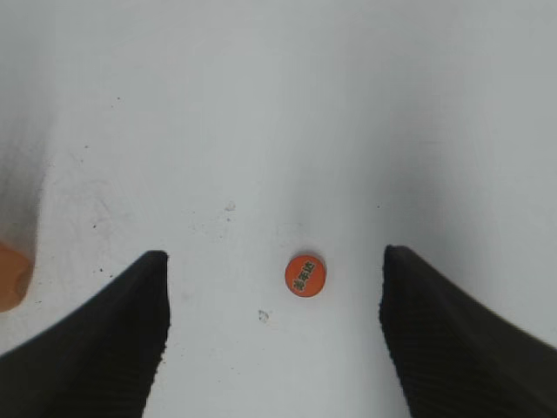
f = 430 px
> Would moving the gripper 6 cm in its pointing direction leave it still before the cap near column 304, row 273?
yep
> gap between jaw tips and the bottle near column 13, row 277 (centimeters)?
28.5 cm, roughly.
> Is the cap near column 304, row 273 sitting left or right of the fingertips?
Right, I think.
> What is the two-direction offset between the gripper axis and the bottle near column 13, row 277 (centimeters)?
Shift 19.4 cm to the left and 11.7 cm down.
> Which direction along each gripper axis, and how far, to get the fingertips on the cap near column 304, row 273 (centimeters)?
In gripper coordinates, the offset from the fingertips to the cap near column 304, row 273 is 2.2 cm to the right, 10.1 cm down and 14.8 cm forward.
